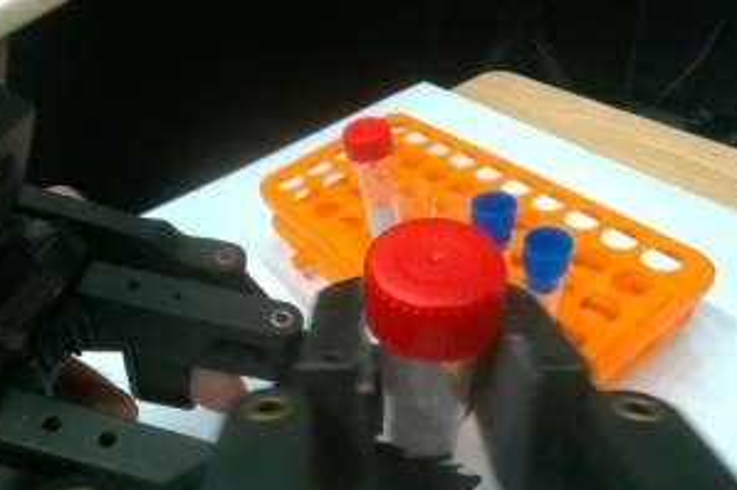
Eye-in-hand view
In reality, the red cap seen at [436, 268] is 2.1 centimeters wide.
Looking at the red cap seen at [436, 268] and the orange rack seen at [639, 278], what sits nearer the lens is the red cap.
